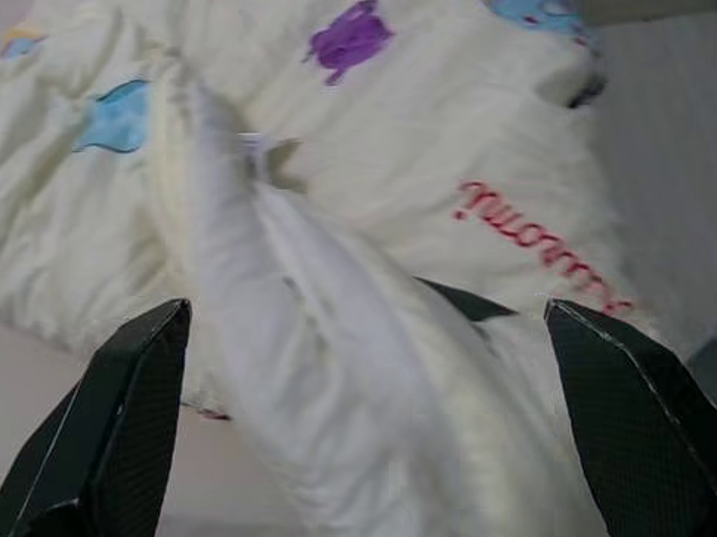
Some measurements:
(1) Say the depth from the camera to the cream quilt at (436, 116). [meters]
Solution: 0.458 m.
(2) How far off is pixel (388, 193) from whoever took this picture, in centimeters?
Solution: 43.1 cm.
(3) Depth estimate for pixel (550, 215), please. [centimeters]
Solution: 39.5 cm.
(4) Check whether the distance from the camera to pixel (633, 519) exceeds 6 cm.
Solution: Yes.
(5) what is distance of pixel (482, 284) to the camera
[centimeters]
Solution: 37.4 cm.
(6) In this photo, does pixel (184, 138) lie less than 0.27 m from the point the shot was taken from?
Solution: No.
